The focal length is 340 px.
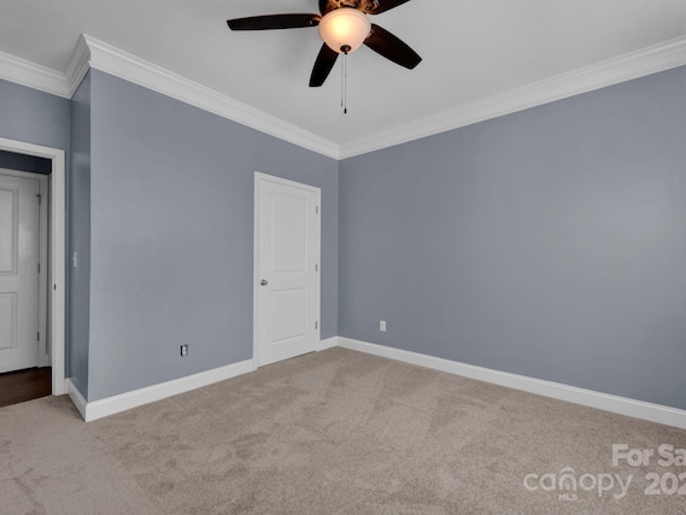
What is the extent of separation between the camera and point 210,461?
2.02m

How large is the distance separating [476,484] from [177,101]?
3.63 meters

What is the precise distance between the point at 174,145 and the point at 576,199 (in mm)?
3517

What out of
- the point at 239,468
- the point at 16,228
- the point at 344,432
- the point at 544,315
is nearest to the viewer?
the point at 239,468

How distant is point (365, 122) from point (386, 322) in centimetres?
237

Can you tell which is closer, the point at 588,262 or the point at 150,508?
the point at 150,508

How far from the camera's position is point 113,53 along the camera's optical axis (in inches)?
103

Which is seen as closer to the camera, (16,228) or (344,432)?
(344,432)

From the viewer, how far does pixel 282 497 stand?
1.71 metres

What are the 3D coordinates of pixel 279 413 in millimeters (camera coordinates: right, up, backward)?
(-491, -1203, -2630)

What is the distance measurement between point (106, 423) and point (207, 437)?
81cm

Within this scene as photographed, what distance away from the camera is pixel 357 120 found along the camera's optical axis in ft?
12.5

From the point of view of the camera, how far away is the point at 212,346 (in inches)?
130

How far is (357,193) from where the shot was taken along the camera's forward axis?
4.47 meters

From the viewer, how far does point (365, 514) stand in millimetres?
1590

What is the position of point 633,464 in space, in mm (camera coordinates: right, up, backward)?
(1734, -1236, -1976)

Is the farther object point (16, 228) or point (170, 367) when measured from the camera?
point (16, 228)

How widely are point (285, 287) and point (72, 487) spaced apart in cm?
249

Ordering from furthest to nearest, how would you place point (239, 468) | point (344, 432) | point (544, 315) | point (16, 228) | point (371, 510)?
point (16, 228) → point (544, 315) → point (344, 432) → point (239, 468) → point (371, 510)

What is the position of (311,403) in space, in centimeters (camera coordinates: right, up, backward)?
(-26, -121, -280)

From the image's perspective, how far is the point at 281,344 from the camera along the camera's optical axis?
12.9 ft

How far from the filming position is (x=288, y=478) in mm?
1857

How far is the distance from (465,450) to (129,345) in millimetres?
2612
